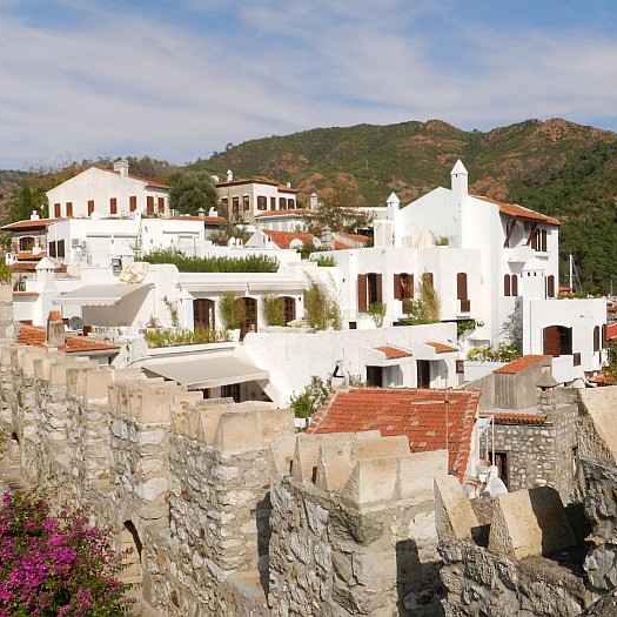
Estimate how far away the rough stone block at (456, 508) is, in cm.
354.1
